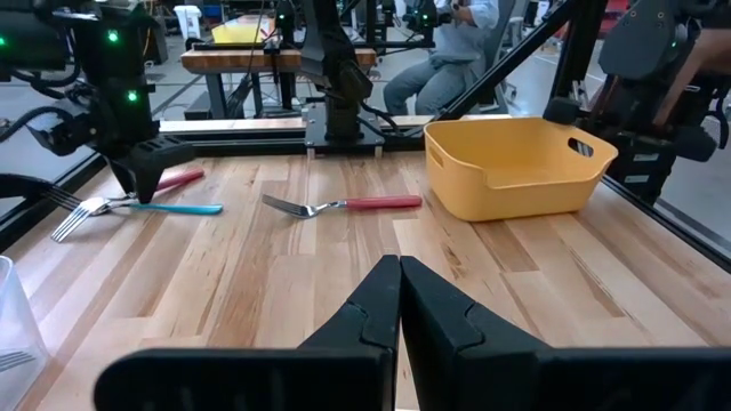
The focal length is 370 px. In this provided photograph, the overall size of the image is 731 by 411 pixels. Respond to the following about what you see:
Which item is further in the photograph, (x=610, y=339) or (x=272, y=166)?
(x=272, y=166)

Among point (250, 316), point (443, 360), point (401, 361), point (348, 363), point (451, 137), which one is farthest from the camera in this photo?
point (451, 137)

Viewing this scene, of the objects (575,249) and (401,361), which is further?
(575,249)

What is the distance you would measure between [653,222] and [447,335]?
499 mm

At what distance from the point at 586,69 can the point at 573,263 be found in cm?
36.3

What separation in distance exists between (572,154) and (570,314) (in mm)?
258

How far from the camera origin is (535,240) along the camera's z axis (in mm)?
405

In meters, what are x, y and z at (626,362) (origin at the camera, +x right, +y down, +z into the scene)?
(0.025, 0.015, 0.035)

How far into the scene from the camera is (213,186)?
19.95 inches

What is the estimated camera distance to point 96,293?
330 mm

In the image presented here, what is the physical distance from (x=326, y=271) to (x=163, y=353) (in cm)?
33.1

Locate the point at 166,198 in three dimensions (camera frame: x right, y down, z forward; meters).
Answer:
(-0.262, -0.014, 0.478)

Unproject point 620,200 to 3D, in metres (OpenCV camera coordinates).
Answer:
(0.333, -0.011, 0.483)

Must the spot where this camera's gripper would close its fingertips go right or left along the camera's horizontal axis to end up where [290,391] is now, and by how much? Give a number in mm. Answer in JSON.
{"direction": "left", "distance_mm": 17}

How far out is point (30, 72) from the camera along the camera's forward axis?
34.2cm

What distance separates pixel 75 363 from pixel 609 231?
52.3 cm

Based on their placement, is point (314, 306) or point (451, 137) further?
point (451, 137)

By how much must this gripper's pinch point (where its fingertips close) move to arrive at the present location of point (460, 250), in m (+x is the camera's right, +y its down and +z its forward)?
(0.088, 0.025, 0.281)

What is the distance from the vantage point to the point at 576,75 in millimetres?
576

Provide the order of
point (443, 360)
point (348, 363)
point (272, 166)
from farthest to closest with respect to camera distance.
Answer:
point (272, 166) → point (443, 360) → point (348, 363)

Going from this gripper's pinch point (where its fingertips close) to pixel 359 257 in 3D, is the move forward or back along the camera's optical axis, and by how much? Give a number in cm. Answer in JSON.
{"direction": "forward", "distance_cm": 27.1}

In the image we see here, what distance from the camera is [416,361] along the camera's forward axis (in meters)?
0.08

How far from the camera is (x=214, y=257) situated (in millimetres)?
378

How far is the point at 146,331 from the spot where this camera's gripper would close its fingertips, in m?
0.28

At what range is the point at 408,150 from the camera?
24.30 inches

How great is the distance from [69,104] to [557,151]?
584 millimetres

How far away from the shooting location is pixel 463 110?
592 millimetres
